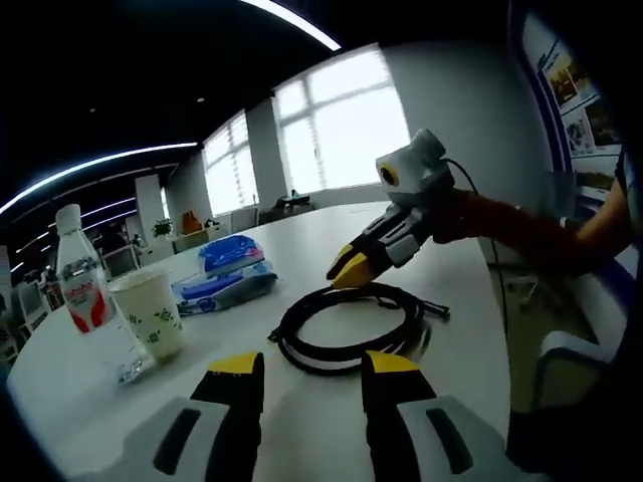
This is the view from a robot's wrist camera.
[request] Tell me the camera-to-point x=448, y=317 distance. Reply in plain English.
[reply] It's about 0.17 meters away.
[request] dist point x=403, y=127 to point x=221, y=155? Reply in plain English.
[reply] Just about 3.70 meters.
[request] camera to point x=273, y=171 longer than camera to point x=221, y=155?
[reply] No
